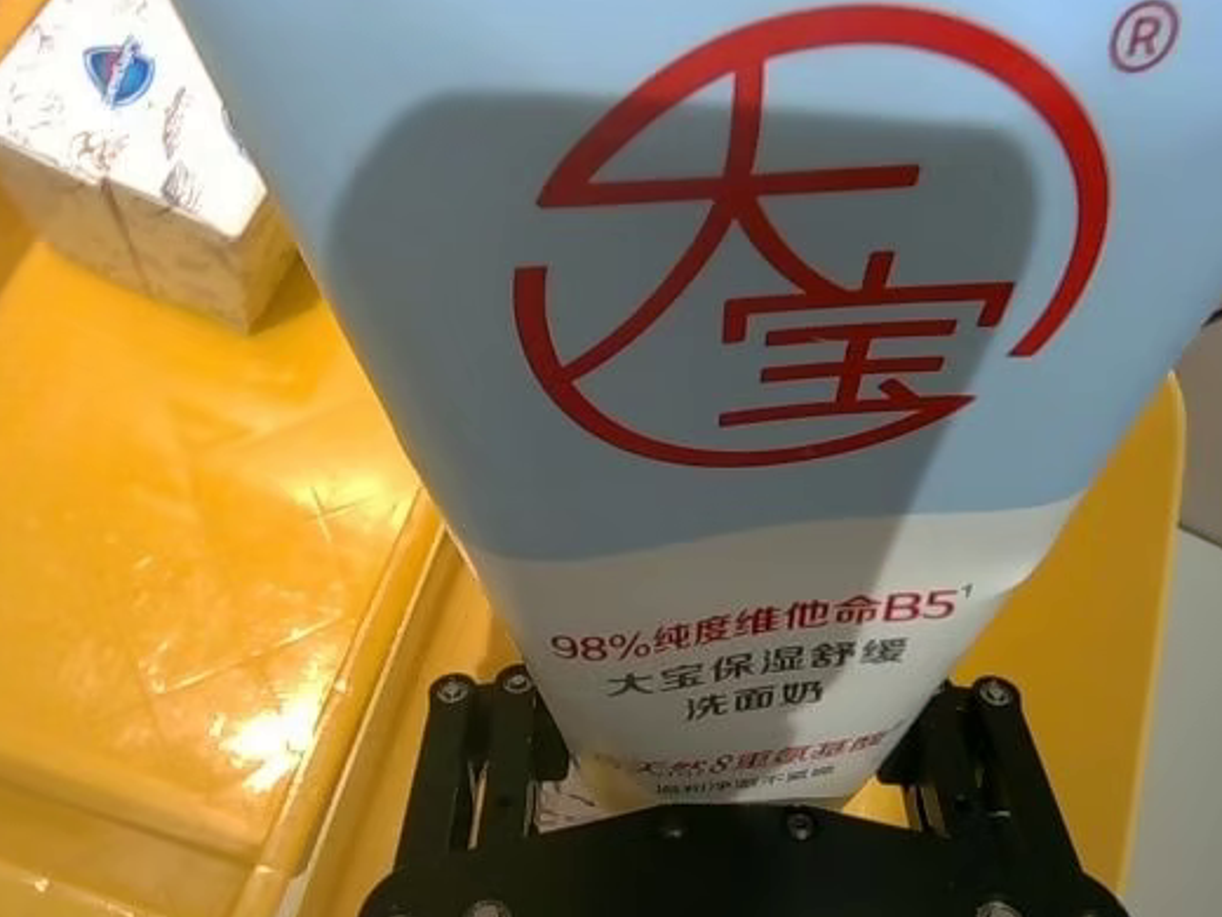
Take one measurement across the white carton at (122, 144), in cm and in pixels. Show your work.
Real span: about 10.4 cm
Endpoints: (37, 18), (246, 326)
Apparent span = sqrt((246 - 37)^2 + (326 - 18)^2) = 372 px
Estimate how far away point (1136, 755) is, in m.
0.262
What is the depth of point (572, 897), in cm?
11.2
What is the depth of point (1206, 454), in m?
0.359
